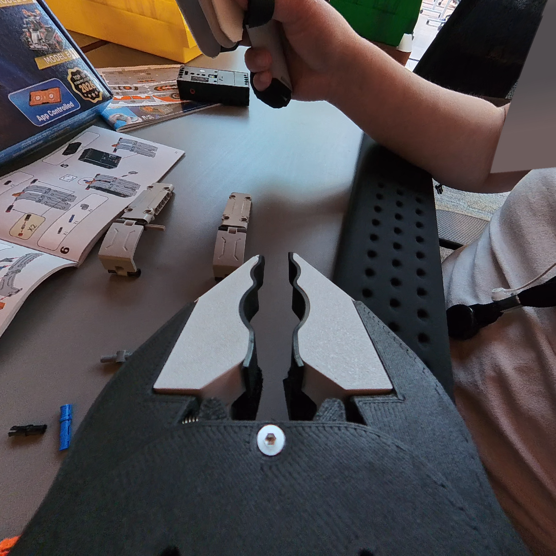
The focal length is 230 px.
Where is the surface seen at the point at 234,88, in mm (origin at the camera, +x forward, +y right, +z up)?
(351, -66, 285)

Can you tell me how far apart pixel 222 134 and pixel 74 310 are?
0.920ft

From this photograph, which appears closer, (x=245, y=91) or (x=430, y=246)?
(x=430, y=246)

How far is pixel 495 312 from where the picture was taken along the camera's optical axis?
0.183 metres

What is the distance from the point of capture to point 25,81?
0.218m

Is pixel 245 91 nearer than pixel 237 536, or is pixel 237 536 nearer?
pixel 237 536

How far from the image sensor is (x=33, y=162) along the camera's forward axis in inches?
9.80

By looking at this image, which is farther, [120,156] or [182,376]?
[120,156]

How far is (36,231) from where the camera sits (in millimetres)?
200

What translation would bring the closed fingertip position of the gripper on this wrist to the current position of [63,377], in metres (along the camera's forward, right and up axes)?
(0.001, -0.141, -0.080)

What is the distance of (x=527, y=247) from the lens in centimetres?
18.7

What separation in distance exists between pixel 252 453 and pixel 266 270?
175 millimetres

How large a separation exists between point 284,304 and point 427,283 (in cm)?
12.8

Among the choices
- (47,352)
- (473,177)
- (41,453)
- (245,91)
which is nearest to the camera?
(41,453)

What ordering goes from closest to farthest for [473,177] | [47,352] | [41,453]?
[41,453]
[47,352]
[473,177]

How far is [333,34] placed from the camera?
215mm

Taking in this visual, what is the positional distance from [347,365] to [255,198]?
0.234m

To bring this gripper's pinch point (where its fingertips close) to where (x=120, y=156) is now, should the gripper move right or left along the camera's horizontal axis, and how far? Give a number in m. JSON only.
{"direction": "left", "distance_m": 0.184}

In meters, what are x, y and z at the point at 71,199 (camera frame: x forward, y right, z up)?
(0.221, -0.196, 0.074)

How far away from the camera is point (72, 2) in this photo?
1.326 feet

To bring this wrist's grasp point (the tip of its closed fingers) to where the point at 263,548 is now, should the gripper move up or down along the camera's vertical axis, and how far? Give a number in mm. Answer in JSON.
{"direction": "down", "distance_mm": 58}

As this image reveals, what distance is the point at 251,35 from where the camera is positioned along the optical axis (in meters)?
0.214

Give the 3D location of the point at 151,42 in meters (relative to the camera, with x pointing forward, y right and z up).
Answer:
(0.417, -0.227, 0.421)

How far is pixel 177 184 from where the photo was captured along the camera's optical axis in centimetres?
26.3

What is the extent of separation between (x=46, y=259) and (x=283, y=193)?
227 mm

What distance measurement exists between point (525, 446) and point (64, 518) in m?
0.255

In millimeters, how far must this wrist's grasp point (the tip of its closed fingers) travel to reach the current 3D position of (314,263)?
84
